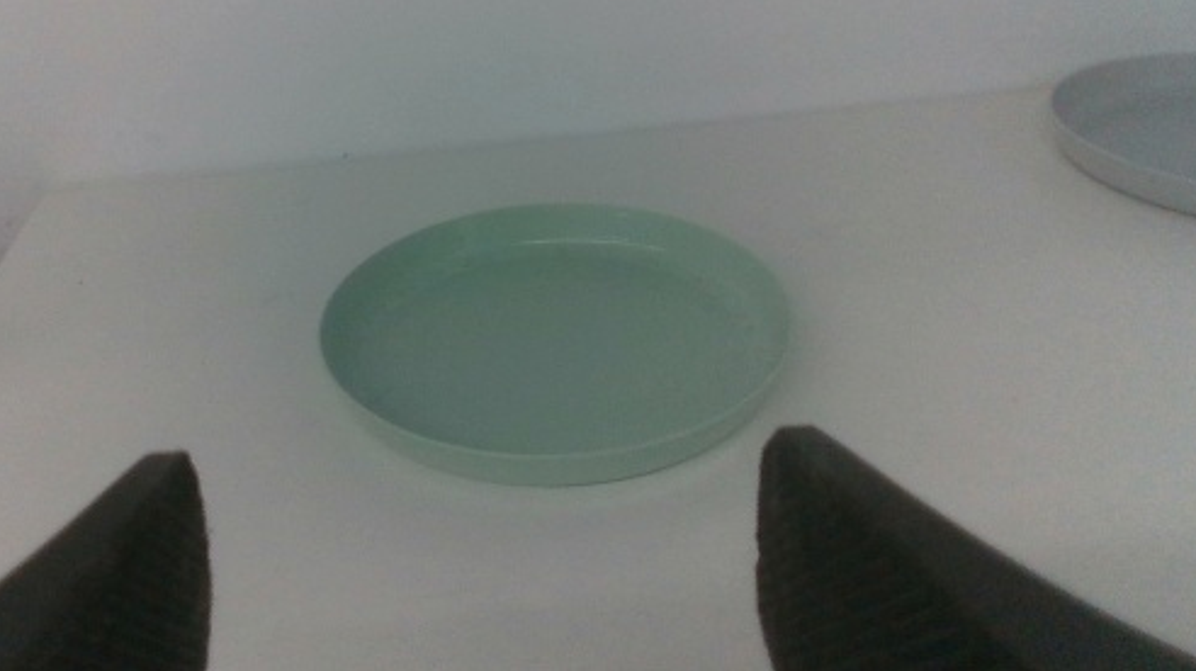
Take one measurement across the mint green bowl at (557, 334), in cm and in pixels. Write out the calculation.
Real span ≈ 18.6 cm
Opposite edges: (322, 345), (783, 345)
Apparent span = 783 − 322 = 461 px
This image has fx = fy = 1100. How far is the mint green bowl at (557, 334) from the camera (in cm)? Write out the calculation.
Depth = focal length × real span / apparent span = 1100 × 18.6 / 461 = 44.4 cm
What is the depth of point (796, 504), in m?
0.106
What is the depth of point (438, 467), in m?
0.393
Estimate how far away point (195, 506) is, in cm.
11.5
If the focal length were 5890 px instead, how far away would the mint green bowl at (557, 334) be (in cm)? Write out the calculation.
Depth = focal length × real span / apparent span = 5890 × 18.6 / 461 = 237.6 cm
